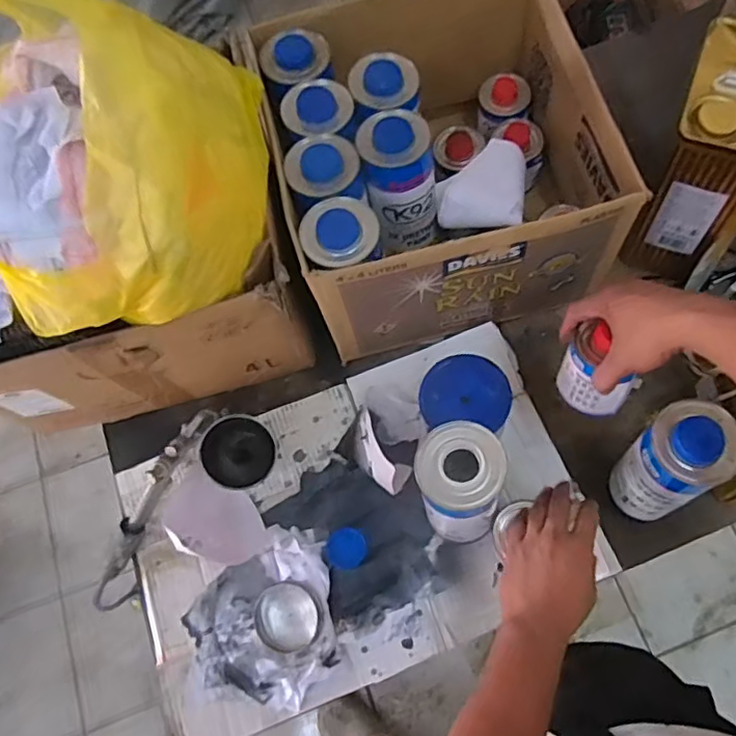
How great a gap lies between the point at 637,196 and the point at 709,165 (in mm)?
86

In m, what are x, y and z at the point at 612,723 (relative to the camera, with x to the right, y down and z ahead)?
(0.221, 0.319, 0.500)

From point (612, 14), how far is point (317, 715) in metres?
1.89

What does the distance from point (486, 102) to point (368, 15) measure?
0.623 ft

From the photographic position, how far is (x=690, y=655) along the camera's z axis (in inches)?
47.25

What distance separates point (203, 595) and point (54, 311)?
0.35 m

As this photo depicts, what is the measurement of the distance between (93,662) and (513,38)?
56.06 inches

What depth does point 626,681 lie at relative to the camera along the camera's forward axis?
62.4cm

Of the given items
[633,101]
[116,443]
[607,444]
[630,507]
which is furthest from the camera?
[633,101]

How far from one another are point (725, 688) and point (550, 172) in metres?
1.13

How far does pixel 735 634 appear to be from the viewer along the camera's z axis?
1192mm

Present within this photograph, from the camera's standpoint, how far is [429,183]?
2.358ft

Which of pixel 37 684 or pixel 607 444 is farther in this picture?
pixel 37 684

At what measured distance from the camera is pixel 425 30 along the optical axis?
0.79 metres

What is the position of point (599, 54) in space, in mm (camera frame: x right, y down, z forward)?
(384, -510, 976)

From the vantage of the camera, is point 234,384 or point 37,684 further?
point 37,684

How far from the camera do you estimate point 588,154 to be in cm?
71.7

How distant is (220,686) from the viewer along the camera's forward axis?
66.3 cm

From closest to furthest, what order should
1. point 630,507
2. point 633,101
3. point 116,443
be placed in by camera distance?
1. point 630,507
2. point 116,443
3. point 633,101

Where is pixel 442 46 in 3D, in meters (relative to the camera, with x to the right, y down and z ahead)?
(0.104, -0.420, 0.808)

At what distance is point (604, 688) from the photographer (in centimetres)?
61.0

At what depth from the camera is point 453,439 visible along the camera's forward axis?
545 millimetres

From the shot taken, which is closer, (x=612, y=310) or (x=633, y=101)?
(x=612, y=310)
